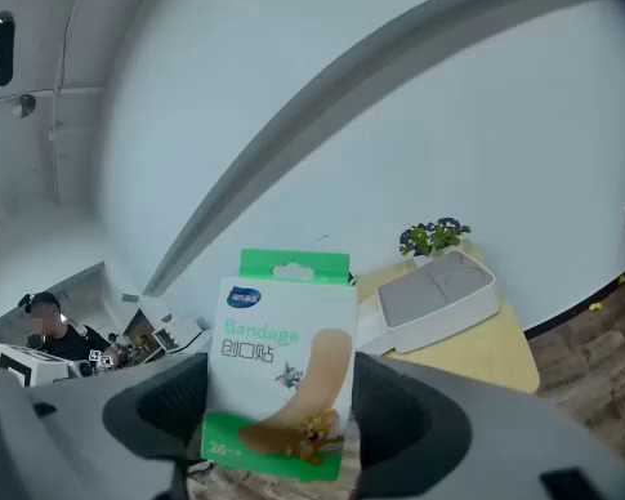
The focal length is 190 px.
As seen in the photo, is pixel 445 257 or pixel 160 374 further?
pixel 445 257

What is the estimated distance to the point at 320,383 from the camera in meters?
0.08

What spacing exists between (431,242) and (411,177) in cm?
27.6

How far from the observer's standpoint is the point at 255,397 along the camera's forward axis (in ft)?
0.23

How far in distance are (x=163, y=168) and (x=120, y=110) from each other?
0.79m

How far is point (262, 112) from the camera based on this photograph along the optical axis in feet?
2.09

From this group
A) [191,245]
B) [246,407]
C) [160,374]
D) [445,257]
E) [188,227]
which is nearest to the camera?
[160,374]

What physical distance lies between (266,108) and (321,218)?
1.662 ft

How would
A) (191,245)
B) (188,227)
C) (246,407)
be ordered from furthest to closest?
1. (191,245)
2. (188,227)
3. (246,407)

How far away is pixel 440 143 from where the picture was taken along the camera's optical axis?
62.6 centimetres

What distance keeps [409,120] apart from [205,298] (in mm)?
1784

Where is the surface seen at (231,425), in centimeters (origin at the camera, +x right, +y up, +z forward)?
(-3.4, -8.2, 6.5)

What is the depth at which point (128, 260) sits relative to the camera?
1595 mm

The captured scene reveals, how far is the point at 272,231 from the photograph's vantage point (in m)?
1.00

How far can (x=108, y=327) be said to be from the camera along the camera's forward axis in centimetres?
285.5

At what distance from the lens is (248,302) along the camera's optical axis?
8.8 centimetres

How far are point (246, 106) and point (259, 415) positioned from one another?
0.89 meters

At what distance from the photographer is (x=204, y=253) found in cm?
126.5

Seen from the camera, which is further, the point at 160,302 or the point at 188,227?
the point at 160,302

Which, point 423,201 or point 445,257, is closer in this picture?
point 445,257

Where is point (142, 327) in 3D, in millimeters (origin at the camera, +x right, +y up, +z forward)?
(-2982, -1390, 2479)

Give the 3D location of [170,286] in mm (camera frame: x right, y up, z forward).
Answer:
(-1468, -378, 1666)

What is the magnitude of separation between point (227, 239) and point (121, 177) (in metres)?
1.18
